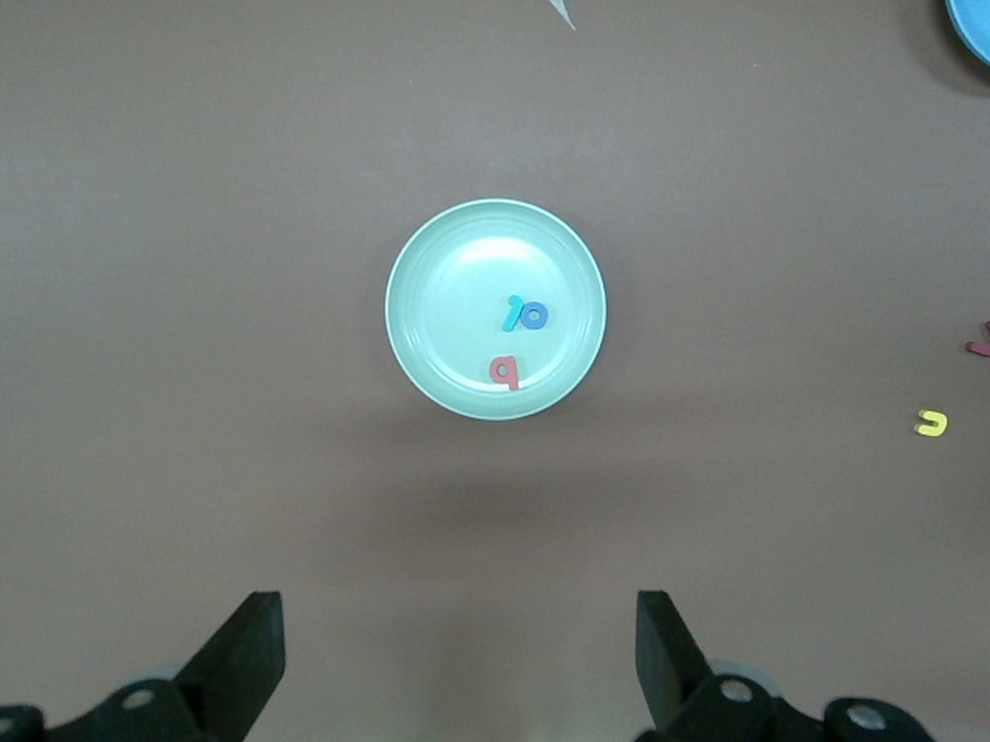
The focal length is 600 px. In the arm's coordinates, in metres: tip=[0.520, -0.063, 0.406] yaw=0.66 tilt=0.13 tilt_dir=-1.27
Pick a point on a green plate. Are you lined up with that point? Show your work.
Green plate: pixel (497, 292)
Going straight down, the gripper lands at: (507, 355)
Offset right in the picture ≈ -0.009 m
Offset up in the picture ≈ 0.057 m
Picture right, in the arm's axes = (cos(yaw), sin(yaw)) = (cos(0.66), sin(0.66)) = (0.790, 0.613)
Picture up, in the arm's axes = (-sin(yaw), cos(yaw)) = (-0.613, 0.790)
Move = offset right × picture right + offset up × picture up = -0.009 × (0.790, 0.613) + 0.057 × (-0.613, 0.790) = (-0.042, 0.040) m
New position = tip + move = (0.520, -0.063) + (-0.042, 0.040) = (0.478, -0.023) m
Distance to move = √((-0.042)² + 0.040²) = 0.058 m
Lined up (within 0.02 m)? 0.058 ≥ 0.02, so no
